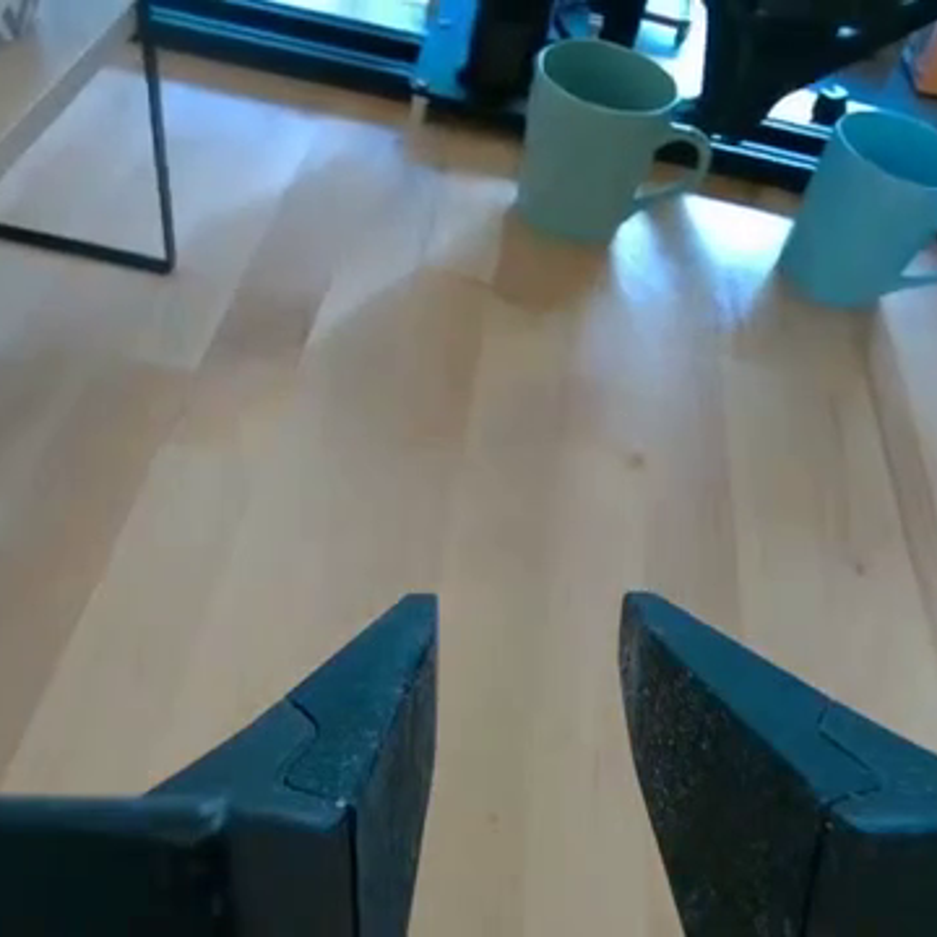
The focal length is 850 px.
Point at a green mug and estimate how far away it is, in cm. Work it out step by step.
Location: (610, 141)
Edges: (605, 239), (628, 48)
Apparent span = √((628 − 605)² + (239 − 48)²) = 192 px
Actual span ≈ 11.7 cm
Distance from the camera = focal length × actual span ÷ apparent span = 850 × 11.7 ÷ 192 = 51.8 cm
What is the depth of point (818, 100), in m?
0.70
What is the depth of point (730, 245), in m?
0.59
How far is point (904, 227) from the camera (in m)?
0.51
